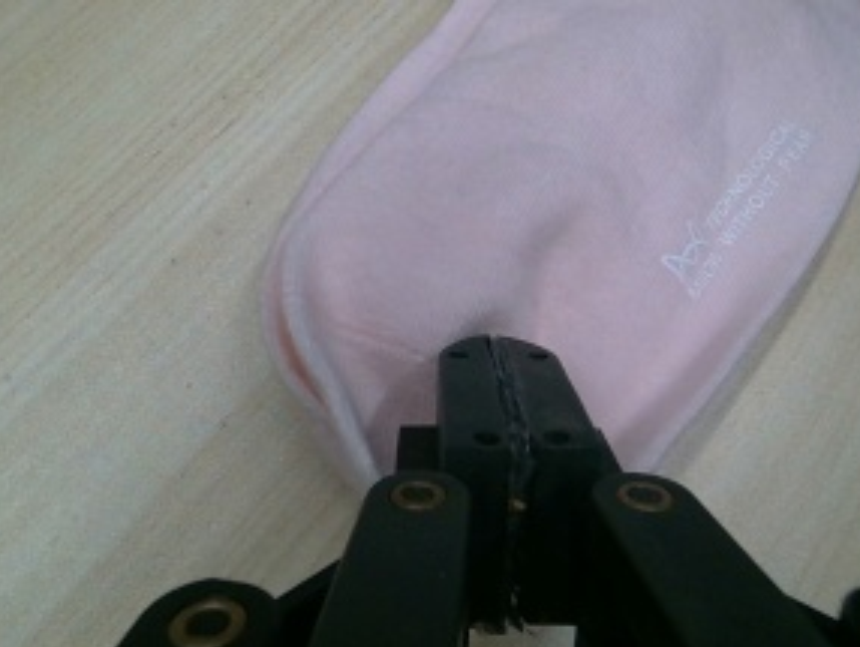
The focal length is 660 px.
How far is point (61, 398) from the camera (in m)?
0.112
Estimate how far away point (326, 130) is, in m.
0.129
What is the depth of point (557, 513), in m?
0.081
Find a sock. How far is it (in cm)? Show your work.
Pixel: (578, 188)
Endpoints: (278, 242), (819, 242)
Span in pixels = 819 - 278 = 541 px
True span ≈ 10.7 cm
Depth = focal length · true span / span in pixels = 660 · 10.7 / 541 = 13.1 cm
